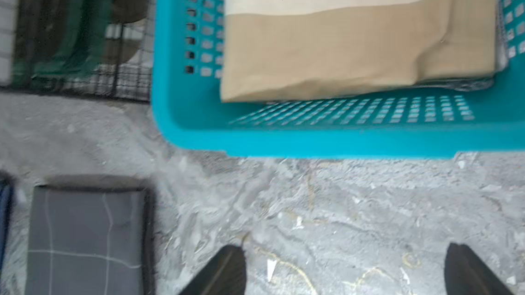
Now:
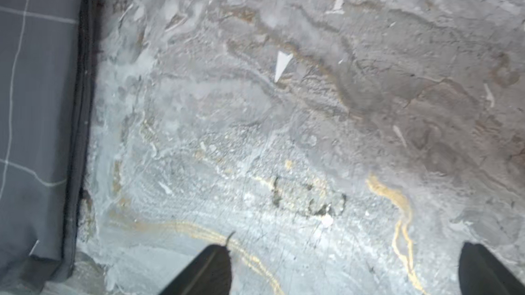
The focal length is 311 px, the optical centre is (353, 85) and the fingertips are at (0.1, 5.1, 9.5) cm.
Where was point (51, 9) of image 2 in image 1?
[124, 256]
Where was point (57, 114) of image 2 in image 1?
out of view
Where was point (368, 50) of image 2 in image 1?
[323, 252]
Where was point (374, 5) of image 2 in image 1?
[321, 220]
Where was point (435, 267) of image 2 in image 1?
out of view
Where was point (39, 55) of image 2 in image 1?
[120, 288]
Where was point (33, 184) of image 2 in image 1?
out of view
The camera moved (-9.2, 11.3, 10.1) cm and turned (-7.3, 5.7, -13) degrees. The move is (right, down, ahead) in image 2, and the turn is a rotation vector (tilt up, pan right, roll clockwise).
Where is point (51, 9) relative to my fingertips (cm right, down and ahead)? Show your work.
Match in image 1: (124, 256)
Lens distortion: small, but non-square pixels can throw off triangulation
Depth by eye ≈ 21.1 cm
Right of the camera ≈ -20.6 cm
Down from the camera ≈ -4.8 cm
From the fingertips = (right, down, depth) − fingertips = (-20.6, -4.8, 21.1) − (0.1, 5.1, 9.5) = (-20.7, -9.9, 11.6) cm
Is that point where the fingertips would close? no
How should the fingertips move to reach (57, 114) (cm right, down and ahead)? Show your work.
Match in image 1: out of view, so can't triangulate
Depth by eye ≈ 20.5 cm
Right of the camera = (x − centre x) × depth ÷ focal length = (57 − 353) × 20.5 ÷ 311 = -19.5 cm
Down from the camera = (y − centre y) × depth ÷ focal length = (114 − 85) × 20.5 ÷ 311 = 1.9 cm
From the fingertips = (right, down, depth) − fingertips = (-19.5, 1.9, 20.5) − (0.1, 5.1, 9.5) = (-19.6, -3.2, 11.0) cm
Is that point where the fingertips would close? no
